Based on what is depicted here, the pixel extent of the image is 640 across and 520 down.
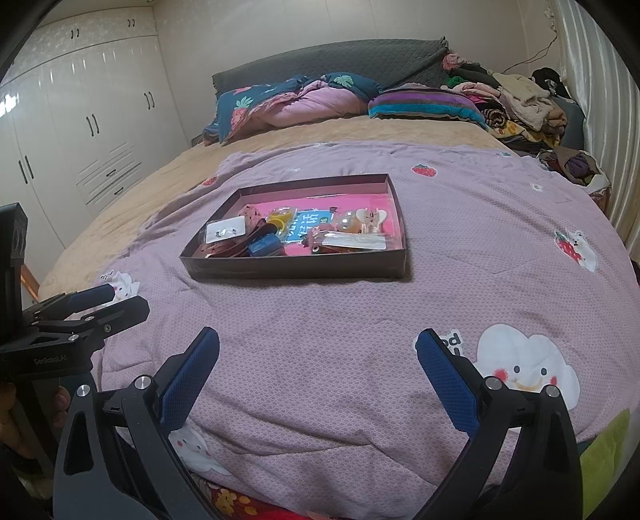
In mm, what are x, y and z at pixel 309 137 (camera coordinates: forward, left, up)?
(927, 34, 521)

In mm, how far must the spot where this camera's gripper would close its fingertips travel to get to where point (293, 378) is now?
101

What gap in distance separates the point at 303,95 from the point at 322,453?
1539 millimetres

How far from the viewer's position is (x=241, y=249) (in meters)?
0.329

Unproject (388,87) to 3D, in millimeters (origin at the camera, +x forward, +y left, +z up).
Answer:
(1553, -568, 1422)

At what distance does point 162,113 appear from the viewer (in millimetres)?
1965

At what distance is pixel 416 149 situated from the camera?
59.6cm

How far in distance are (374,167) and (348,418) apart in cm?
50.1

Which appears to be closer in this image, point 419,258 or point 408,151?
point 419,258

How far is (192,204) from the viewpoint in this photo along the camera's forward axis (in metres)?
0.505

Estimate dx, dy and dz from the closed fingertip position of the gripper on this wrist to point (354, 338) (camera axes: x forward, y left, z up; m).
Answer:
(0.093, -0.033, -0.034)

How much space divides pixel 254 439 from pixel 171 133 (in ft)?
10.047

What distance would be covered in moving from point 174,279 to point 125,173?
7.605 ft

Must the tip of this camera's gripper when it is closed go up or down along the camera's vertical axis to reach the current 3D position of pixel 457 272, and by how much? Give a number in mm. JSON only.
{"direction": "up", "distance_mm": 25}

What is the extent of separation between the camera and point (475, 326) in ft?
0.647

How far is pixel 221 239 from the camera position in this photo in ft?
1.119

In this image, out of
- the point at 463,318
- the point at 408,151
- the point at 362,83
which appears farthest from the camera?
the point at 362,83

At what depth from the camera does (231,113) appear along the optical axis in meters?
1.193

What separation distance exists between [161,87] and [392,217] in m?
3.088

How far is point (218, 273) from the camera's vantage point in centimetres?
31.3

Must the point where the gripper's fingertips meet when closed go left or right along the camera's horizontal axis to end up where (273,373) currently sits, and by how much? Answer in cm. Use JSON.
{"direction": "left", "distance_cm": 4.3}

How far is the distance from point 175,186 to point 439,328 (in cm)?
98.3

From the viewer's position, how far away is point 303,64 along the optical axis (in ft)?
5.212

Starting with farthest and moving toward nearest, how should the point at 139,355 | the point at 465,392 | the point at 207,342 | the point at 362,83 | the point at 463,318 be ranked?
the point at 362,83, the point at 139,355, the point at 463,318, the point at 207,342, the point at 465,392

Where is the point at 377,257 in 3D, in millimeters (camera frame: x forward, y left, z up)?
(258, -64, 5)

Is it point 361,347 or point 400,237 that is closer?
point 361,347

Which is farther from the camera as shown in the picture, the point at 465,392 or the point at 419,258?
the point at 419,258
